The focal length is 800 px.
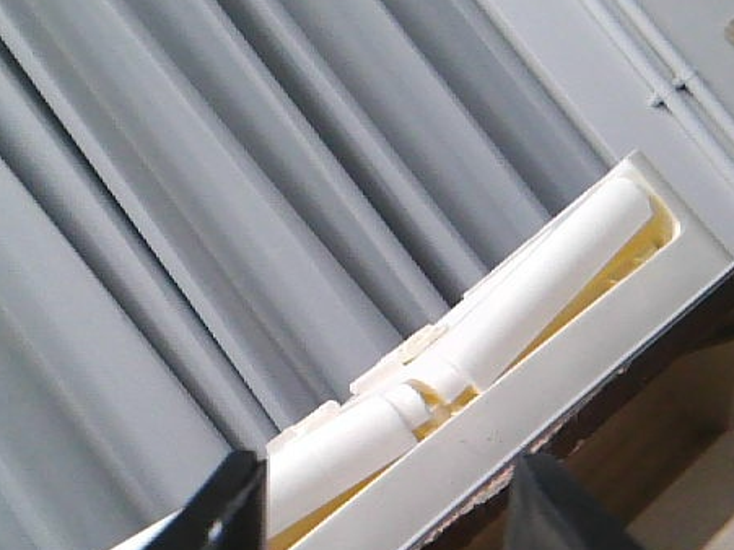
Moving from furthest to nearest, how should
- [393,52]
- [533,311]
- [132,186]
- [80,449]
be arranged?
1. [393,52]
2. [132,186]
3. [80,449]
4. [533,311]

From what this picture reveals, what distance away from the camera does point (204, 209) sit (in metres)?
0.909

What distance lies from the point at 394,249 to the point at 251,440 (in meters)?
0.278

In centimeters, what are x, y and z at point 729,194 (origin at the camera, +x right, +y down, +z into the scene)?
(48.7, -10.8, 107.2)

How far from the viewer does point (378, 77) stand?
3.394 feet

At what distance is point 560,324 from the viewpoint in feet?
1.152

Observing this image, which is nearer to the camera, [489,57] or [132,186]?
[132,186]

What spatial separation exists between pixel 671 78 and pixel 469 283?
16.43 inches

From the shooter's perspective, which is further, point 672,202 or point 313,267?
point 313,267

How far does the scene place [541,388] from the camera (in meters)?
0.334

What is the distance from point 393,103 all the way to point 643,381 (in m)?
0.751

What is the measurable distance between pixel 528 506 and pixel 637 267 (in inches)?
11.55

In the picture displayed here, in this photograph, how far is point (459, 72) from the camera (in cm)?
107.9

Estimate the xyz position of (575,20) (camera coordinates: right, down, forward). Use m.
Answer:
(0.284, -0.347, 1.095)

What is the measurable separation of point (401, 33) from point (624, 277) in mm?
734

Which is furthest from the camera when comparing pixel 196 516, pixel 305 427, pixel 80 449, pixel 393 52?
pixel 393 52

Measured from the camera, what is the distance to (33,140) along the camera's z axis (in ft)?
2.839

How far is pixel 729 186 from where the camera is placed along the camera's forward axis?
3.513 feet

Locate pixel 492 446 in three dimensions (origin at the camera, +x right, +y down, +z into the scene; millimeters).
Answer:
(51, 69, 323)

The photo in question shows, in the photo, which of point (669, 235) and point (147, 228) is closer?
point (669, 235)

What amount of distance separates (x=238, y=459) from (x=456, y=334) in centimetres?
24.9

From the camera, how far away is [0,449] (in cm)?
75.2

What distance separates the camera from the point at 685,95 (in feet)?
3.564
